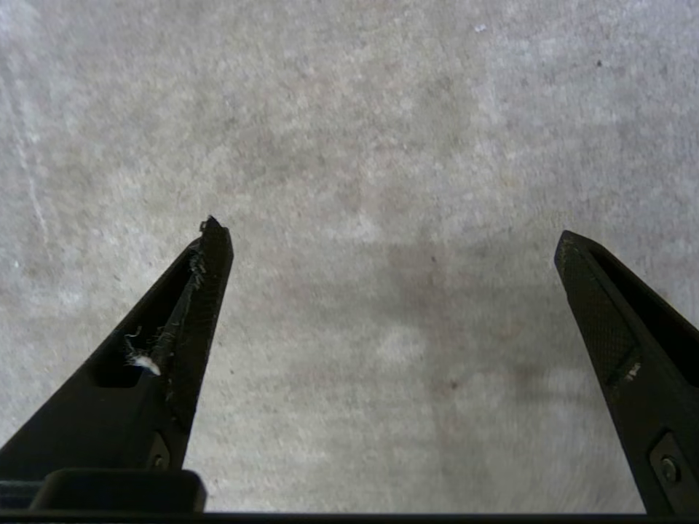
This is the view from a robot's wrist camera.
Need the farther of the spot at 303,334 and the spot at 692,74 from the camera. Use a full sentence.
In terms of distance to the camera, between the spot at 303,334 and the spot at 692,74 the larger belongs to the spot at 303,334.
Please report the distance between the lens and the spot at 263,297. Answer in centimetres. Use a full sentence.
Measured from the camera, the spot at 263,297 is 30.7 cm away.
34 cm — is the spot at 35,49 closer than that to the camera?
Yes.
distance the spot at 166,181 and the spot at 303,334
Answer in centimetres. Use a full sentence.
The spot at 166,181 and the spot at 303,334 sit about 12.8 cm from each other.
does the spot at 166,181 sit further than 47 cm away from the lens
No.
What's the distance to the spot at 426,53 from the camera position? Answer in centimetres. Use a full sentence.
The camera's distance to the spot at 426,53 comes out to 23.9 cm.
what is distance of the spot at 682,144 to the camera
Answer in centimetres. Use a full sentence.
The spot at 682,144 lies at roughly 24.4 cm from the camera.
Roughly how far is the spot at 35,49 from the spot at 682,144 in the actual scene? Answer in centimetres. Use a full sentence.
The spot at 35,49 and the spot at 682,144 are 35.1 cm apart.
